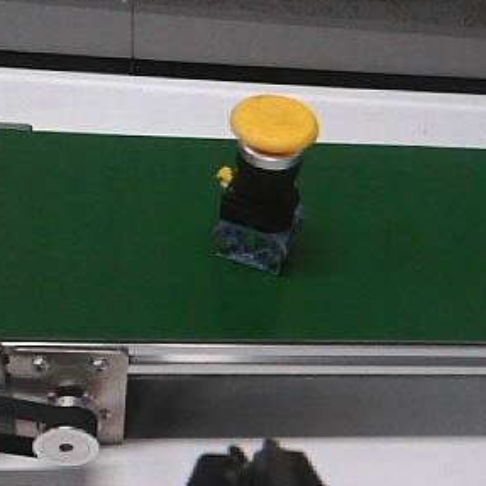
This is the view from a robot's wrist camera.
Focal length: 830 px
1. Measured side to side, is the yellow cap located at column 276, row 126 larger than 1.7 centimetres? Yes or no?
yes
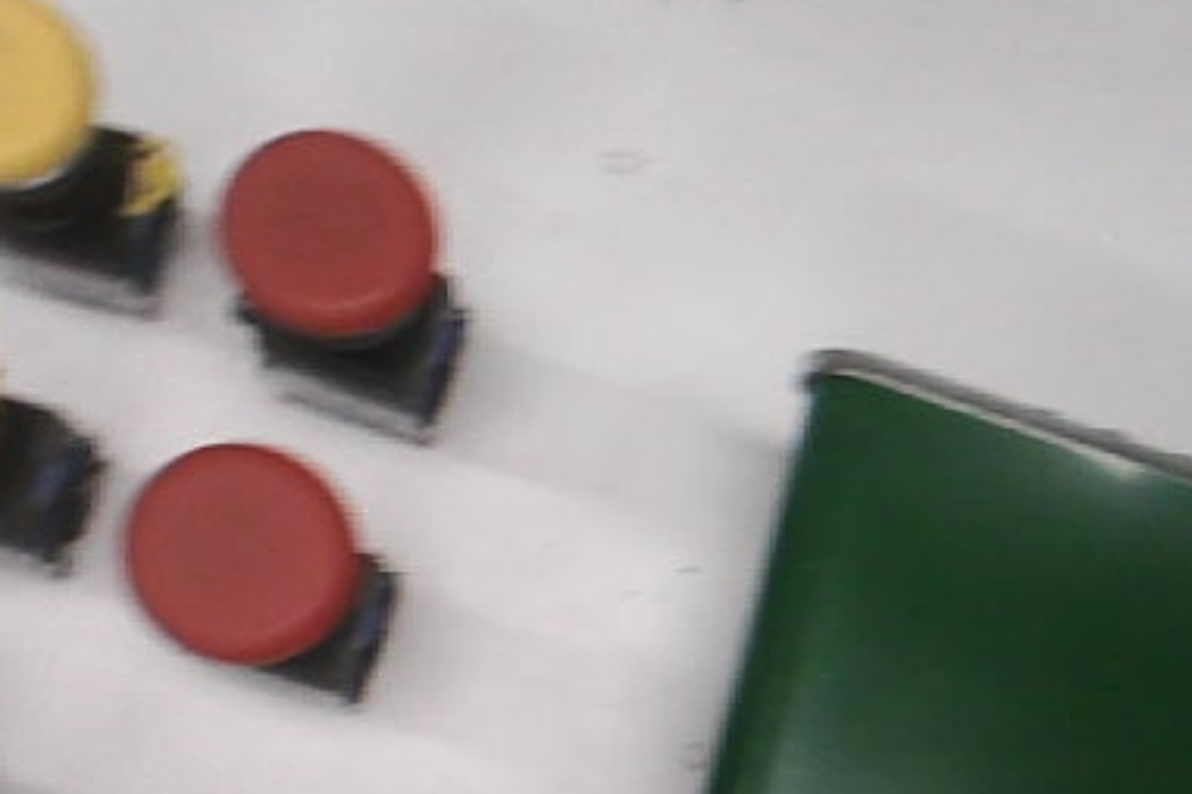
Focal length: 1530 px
2. Measured side to side, is the red button located at column 236, row 545 larger than 8 centimetres? Yes or no?
no
